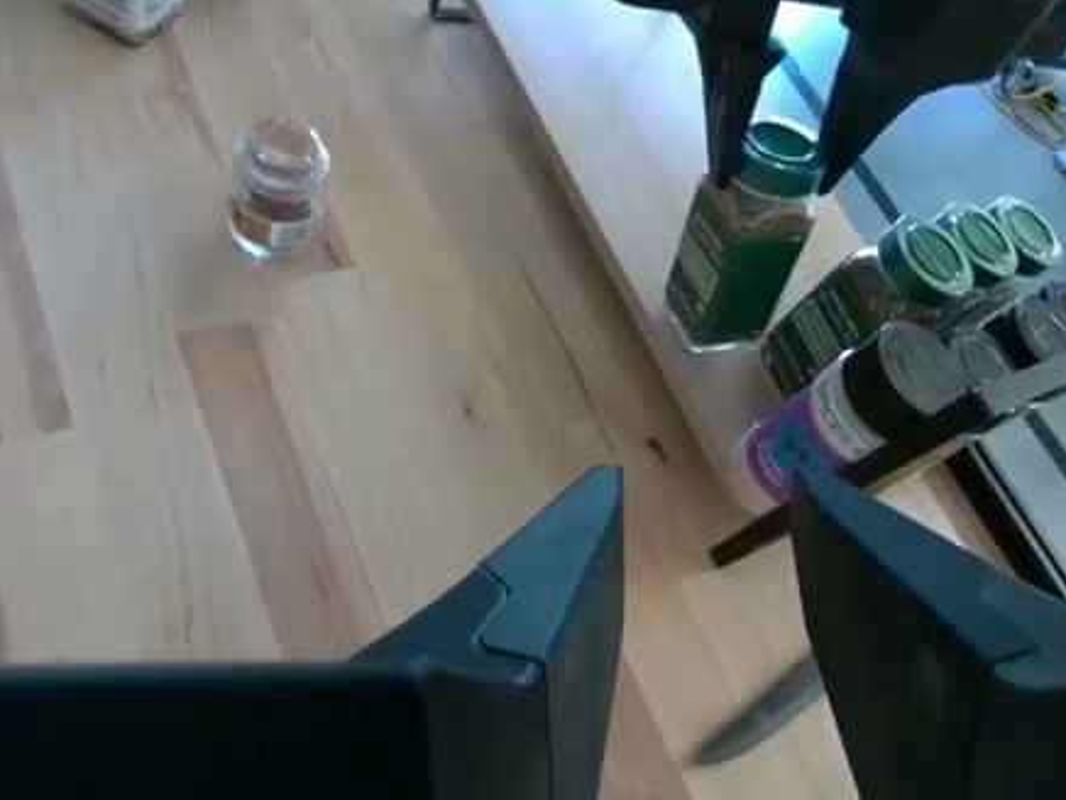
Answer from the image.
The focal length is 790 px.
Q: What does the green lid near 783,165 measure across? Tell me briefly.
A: Around 0.034 m across.
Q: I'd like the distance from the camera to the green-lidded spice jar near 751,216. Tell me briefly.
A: Roughly 0.333 m.
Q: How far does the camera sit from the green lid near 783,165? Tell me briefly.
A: Estimated at 0.320 m.
